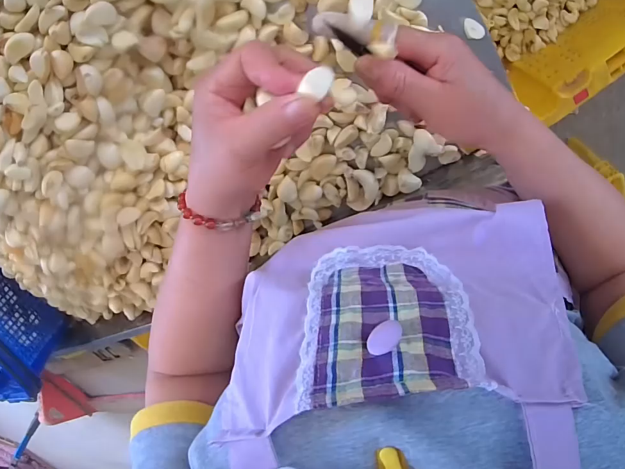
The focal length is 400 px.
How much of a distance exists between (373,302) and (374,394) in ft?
0.211

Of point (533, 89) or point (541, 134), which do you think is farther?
point (533, 89)

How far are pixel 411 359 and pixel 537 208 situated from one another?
0.468ft

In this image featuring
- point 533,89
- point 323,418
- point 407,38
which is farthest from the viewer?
point 533,89

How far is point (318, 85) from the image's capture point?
0.195 meters

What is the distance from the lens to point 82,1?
248mm

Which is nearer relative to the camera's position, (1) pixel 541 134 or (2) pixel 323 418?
(2) pixel 323 418

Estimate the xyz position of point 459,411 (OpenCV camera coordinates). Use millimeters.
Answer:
(73, 87, 170)

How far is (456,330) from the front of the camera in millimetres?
188

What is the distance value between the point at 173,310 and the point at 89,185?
159mm

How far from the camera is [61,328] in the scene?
22.77 inches

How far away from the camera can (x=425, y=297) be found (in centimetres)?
21.3

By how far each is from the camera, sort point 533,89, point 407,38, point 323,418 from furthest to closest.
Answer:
point 533,89, point 407,38, point 323,418

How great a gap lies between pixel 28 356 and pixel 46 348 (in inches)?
1.94

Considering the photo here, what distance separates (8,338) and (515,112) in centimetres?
68.3

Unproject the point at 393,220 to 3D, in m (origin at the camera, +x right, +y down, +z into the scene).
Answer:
(0.058, -0.010, 0.282)

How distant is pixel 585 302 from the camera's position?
0.979 feet

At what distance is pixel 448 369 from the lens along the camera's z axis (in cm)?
16.8

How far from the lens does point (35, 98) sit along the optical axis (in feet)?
0.876

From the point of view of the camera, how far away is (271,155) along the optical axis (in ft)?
0.808

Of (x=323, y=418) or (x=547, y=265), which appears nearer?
(x=323, y=418)

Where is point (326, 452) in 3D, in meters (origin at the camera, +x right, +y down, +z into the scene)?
(0.010, 0.116, 0.186)

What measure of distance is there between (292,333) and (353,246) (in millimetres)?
88
